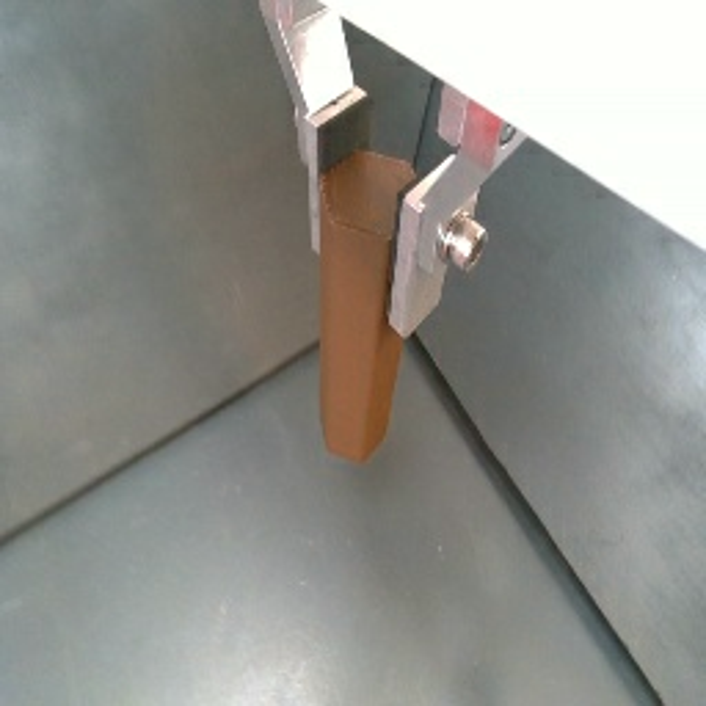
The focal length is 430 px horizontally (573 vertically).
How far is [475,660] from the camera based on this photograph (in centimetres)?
23.0

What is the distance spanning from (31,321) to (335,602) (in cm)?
20.4

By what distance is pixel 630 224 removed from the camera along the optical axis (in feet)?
0.776

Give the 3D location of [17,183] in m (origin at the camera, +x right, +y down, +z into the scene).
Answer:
(-0.171, -0.068, 0.224)

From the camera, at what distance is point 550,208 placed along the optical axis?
0.859 feet

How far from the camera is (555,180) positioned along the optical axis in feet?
0.858

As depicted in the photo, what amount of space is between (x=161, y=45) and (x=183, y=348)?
13.2cm

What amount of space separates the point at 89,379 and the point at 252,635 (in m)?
0.144

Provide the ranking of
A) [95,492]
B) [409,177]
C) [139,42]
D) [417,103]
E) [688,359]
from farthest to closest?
[417,103] → [95,492] → [139,42] → [688,359] → [409,177]

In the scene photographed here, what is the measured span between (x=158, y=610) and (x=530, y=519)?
0.221 meters

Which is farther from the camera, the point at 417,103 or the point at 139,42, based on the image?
the point at 417,103

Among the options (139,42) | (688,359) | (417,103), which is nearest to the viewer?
(688,359)

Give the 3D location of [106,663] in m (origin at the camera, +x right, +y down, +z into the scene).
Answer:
(-0.125, 0.121, 0.224)

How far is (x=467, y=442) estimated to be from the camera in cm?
28.5

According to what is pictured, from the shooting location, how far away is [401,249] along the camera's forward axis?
0.120 m

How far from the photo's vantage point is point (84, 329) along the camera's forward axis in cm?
24.5

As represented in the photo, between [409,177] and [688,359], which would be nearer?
[409,177]

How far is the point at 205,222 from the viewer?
0.265m

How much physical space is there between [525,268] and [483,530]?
124 millimetres

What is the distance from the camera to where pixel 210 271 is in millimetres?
270

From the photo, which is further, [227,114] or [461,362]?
[461,362]

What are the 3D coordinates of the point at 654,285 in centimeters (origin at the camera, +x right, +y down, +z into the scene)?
(16.6, -2.8, 22.8)

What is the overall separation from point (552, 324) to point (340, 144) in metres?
0.178
